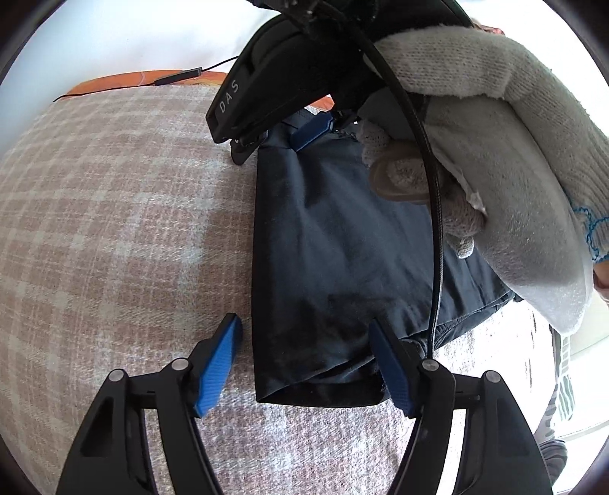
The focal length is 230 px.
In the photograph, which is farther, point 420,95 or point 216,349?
point 216,349

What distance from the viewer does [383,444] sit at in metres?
0.110

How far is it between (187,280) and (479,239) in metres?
0.146

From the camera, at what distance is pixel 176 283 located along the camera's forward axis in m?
0.120

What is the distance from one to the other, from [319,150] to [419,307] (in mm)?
169

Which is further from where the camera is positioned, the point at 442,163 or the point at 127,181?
the point at 127,181

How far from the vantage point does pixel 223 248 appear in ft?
0.463

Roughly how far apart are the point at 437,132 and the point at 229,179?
14.8 centimetres

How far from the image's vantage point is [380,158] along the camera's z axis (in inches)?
3.41

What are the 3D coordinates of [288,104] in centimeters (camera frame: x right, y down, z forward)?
(-0.7, -7.4, 9.8)

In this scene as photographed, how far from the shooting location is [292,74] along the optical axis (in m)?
0.074

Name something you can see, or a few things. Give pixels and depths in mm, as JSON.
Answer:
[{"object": "pink-and-white plaid blanket", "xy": [114, 209], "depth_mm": 124}]

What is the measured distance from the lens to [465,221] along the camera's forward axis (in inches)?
2.72

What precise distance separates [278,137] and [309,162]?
3.9 cm

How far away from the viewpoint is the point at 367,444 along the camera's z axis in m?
0.108

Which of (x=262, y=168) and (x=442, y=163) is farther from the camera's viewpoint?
(x=262, y=168)

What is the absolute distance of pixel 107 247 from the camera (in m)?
0.111

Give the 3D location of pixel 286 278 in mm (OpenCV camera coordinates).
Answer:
(-9, 15, 141)
